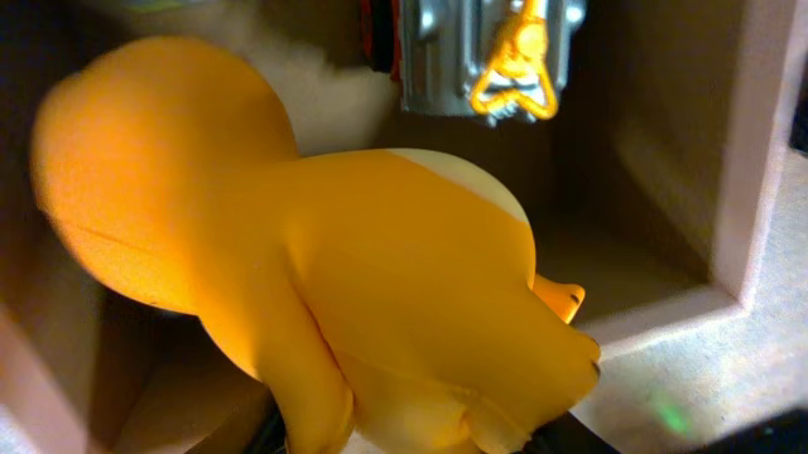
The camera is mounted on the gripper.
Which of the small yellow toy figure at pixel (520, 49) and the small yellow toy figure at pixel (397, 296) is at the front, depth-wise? The small yellow toy figure at pixel (397, 296)
